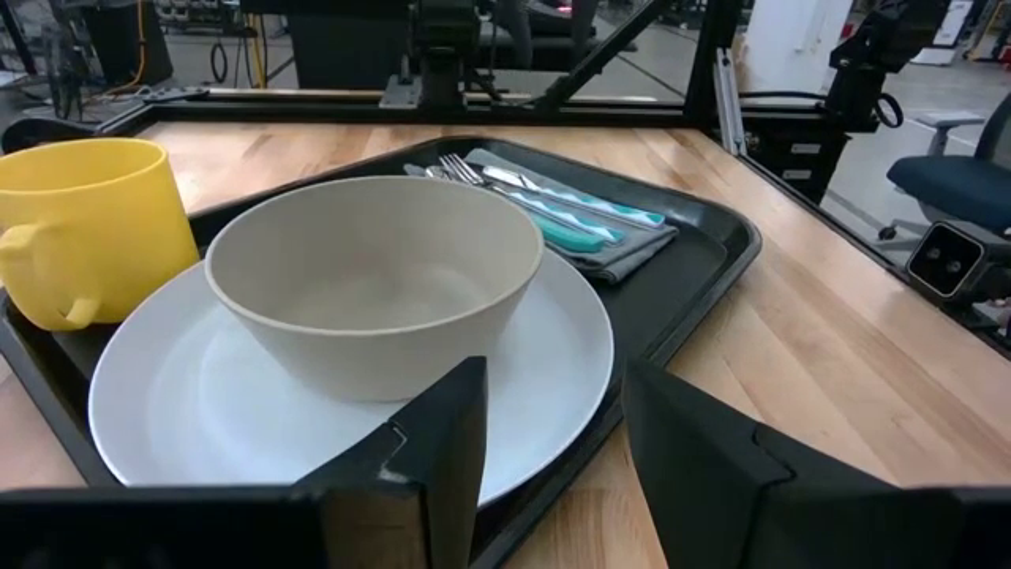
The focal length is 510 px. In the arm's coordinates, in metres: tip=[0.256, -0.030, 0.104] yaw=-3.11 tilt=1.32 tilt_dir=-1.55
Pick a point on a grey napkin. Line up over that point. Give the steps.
Grey napkin: at (634, 252)
Going straight down, the gripper lands: below the picture
Error right in the picture: about 0.088 m
Error up in the picture: about 0.262 m
Picture right, in the arm's axes = (cos(yaw), sin(yaw)) = (cos(-3.11), sin(-3.11)) = (-1.000, -0.032)
Picture up, in the arm's axes = (-sin(yaw), cos(yaw)) = (0.032, -1.000)
Move = error right * picture right + error up * picture up = 0.088 * (-1.000, -0.032) + 0.262 * (0.032, -1.000) = (-0.080, -0.265) m
Goal = tip + move = (0.256, -0.030) + (-0.080, -0.265) = (0.176, -0.295) m
Distance to move = sqrt((-0.080)^2 + (-0.265)^2) = 0.277 m
Lined up before moving (within 0.02 m)? 0.277 >= 0.02, so no
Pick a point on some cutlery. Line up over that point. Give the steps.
Cutlery: at (580, 223)
Going straight down, the gripper lands: below the picture
Error right in the picture: about 0.052 m
Error up in the picture: about 0.304 m
Picture right, in the arm's axes = (cos(yaw), sin(yaw)) = (cos(-3.11), sin(-3.11)) = (-1.000, -0.032)
Picture up, in the arm's axes = (-sin(yaw), cos(yaw)) = (0.032, -1.000)
Move = error right * picture right + error up * picture up = 0.052 * (-1.000, -0.032) + 0.304 * (0.032, -1.000) = (-0.042, -0.306) m
Goal = tip + move = (0.256, -0.030) + (-0.042, -0.306) = (0.214, -0.336) m
Distance to move = sqrt((-0.042)^2 + (-0.306)^2) = 0.309 m
Lined up before moving (within 0.02 m)? 0.309 >= 0.02, so no
